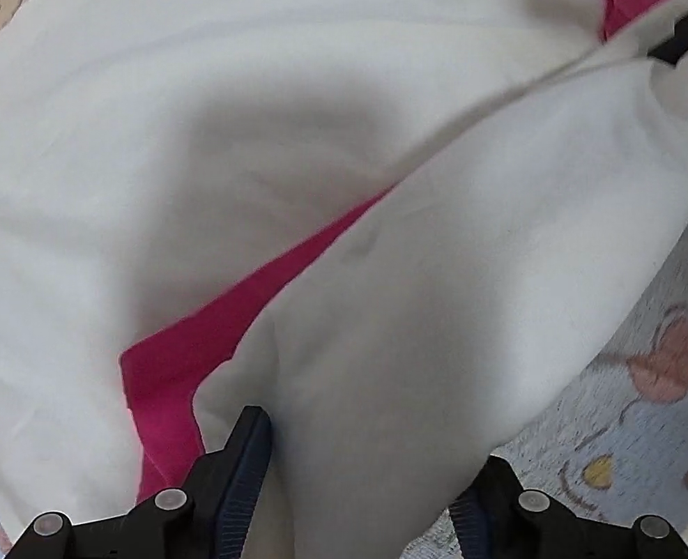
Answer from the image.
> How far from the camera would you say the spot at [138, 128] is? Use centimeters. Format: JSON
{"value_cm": 16.0}
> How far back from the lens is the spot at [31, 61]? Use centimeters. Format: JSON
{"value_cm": 17.9}
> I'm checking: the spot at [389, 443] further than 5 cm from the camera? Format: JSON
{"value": true}
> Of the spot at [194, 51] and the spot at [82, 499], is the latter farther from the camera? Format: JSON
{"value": false}
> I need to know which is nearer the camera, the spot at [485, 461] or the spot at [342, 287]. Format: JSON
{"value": "spot at [485, 461]"}
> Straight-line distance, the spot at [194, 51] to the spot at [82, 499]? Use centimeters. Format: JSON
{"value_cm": 19.8}
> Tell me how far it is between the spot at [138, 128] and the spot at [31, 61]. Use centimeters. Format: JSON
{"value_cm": 12.0}
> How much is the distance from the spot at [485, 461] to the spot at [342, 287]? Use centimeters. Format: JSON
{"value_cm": 6.4}
